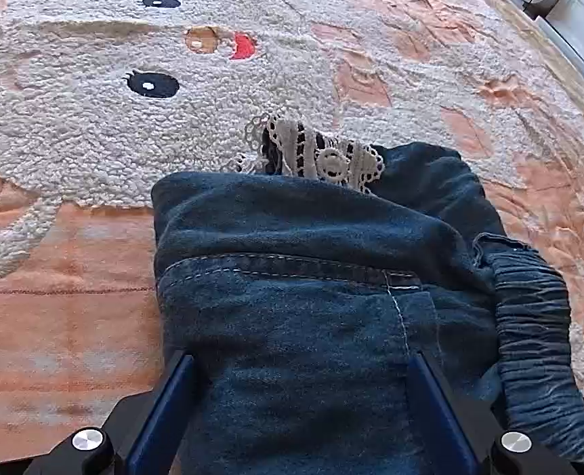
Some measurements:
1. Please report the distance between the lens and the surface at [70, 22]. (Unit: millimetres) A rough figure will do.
I'd say 233 millimeters.
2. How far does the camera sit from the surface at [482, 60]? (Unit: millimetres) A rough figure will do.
Depth: 397 millimeters.
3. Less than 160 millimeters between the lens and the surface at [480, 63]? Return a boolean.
false
